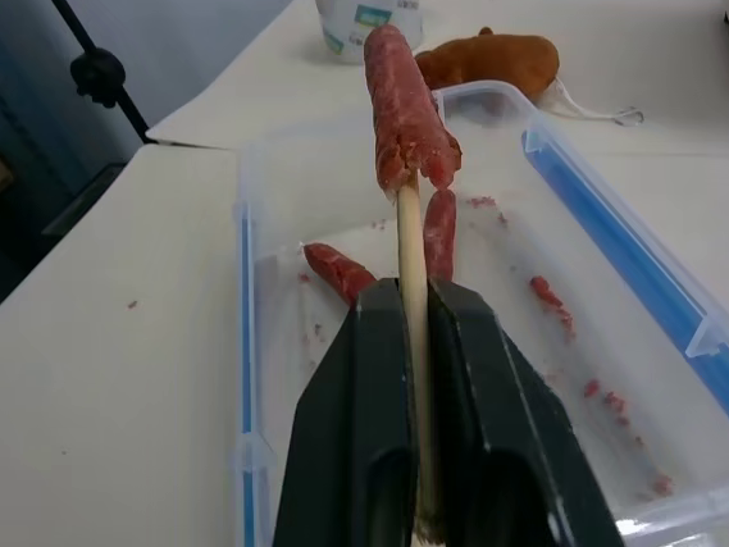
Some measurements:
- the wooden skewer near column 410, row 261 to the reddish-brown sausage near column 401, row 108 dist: 60 mm
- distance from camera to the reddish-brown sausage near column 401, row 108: 138 mm
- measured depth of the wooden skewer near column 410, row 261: 96 mm
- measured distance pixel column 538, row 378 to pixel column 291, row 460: 34 mm
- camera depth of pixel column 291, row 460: 61 mm
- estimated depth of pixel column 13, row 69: 863 mm
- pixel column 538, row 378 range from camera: 68 mm
